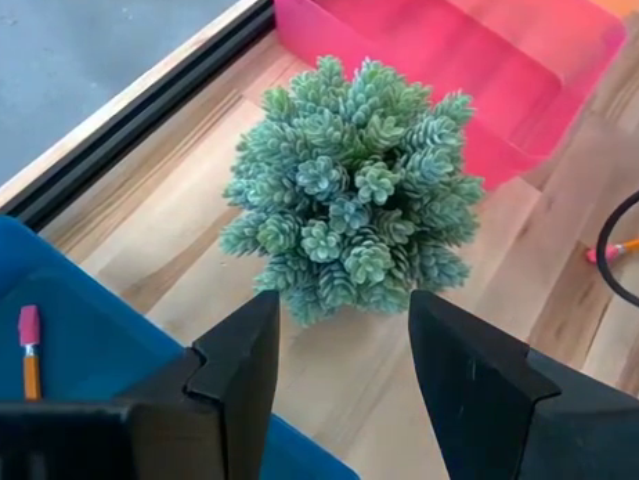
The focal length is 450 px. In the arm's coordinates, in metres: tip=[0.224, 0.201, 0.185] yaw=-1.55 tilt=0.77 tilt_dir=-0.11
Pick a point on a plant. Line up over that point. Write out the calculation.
Plant: at (352, 190)
Spot straight below the gripper: (288, 388)
Offset right in the image ≈ 0.019 m
Offset up in the image ≈ 0.076 m
Image right, in the arm's axes = (cos(yaw), sin(yaw)) = (cos(-1.55), sin(-1.55)) = (0.021, -1.000)
Image up, in the arm's axes = (-sin(yaw), cos(yaw)) = (1.000, 0.021)
Move = offset right * image right + offset up * image up = 0.019 * (0.021, -1.000) + 0.076 * (1.000, 0.021) = (0.076, -0.017) m
Target = tip + move = (0.224, 0.201) + (0.076, -0.017) = (0.300, 0.184) m
Distance to move = sqrt(0.076^2 + (-0.017)^2) = 0.078 m
Lined up before moving (within 0.02 m)? 0.078 >= 0.02, so no
